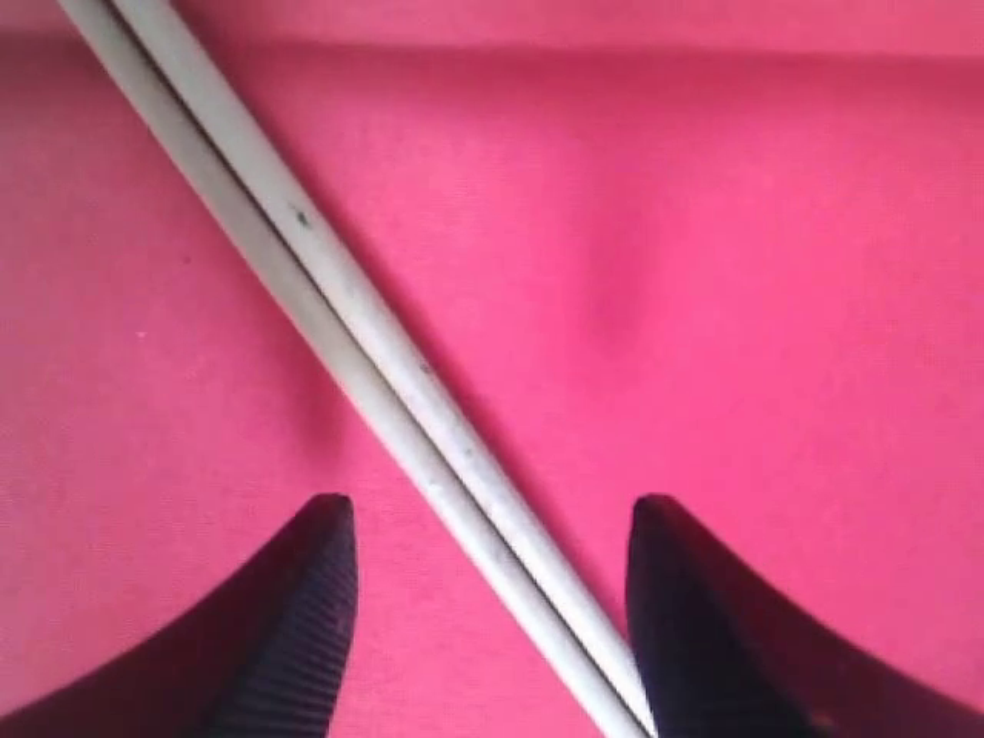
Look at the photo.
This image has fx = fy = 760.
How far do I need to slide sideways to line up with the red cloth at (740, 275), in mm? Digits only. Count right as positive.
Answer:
+42
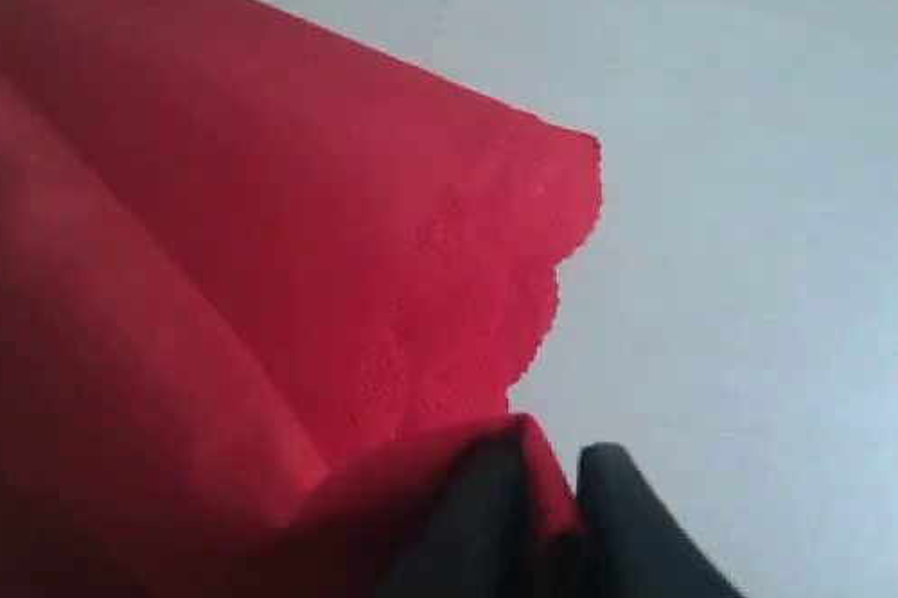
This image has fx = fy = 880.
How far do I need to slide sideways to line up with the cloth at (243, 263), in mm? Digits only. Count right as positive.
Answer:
-64
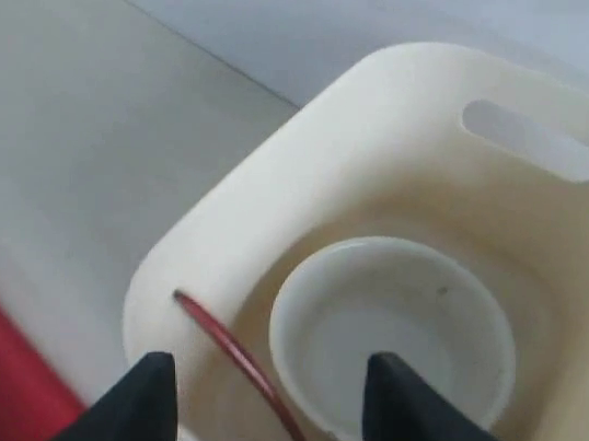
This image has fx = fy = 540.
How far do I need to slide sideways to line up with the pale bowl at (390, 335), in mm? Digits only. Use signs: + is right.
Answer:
+78
